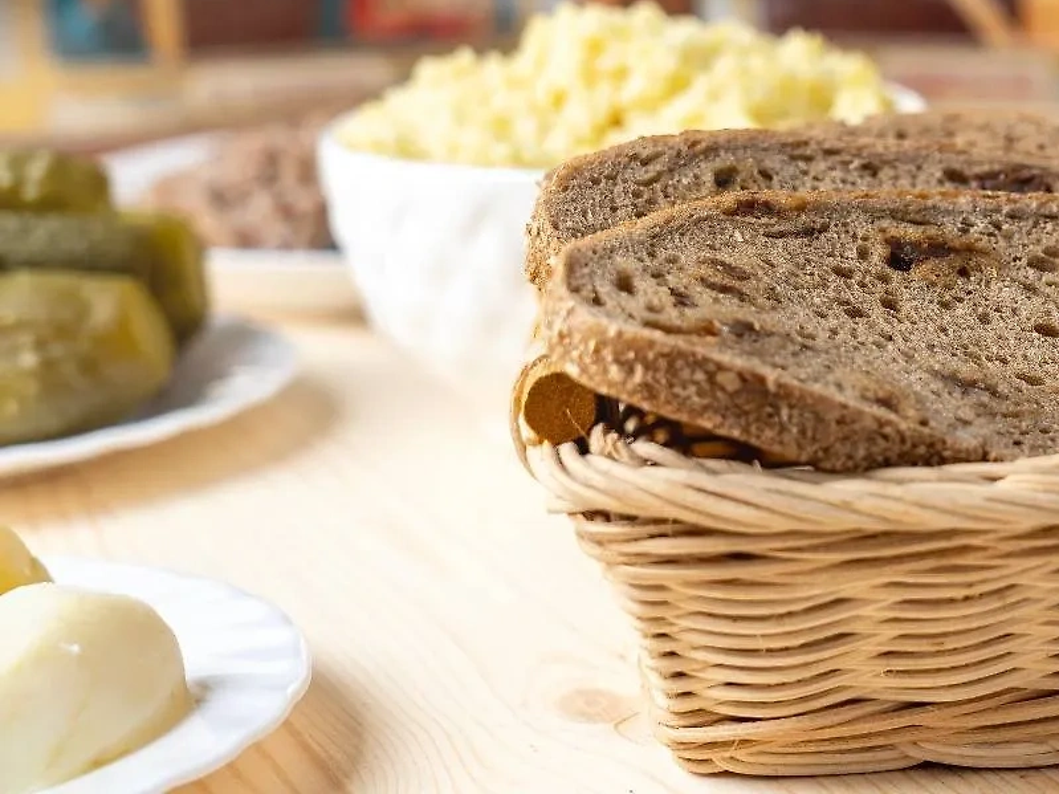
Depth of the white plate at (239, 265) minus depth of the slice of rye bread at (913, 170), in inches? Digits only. 6.6
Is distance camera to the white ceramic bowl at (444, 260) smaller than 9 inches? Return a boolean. False
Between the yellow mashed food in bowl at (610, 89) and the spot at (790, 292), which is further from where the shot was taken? yellow mashed food in bowl at (610, 89)
